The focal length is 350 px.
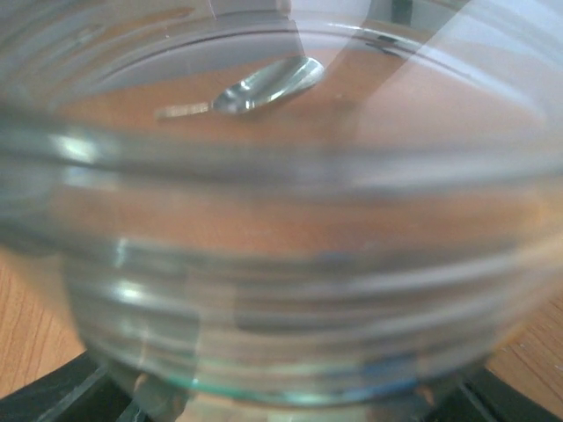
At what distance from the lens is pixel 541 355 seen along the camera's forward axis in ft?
0.524

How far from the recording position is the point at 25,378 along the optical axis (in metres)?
0.175

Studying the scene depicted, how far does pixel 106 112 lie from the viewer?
1.271 feet

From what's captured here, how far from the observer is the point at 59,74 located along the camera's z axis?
0.413m

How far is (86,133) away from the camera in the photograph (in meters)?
0.362

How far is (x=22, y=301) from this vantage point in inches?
8.39
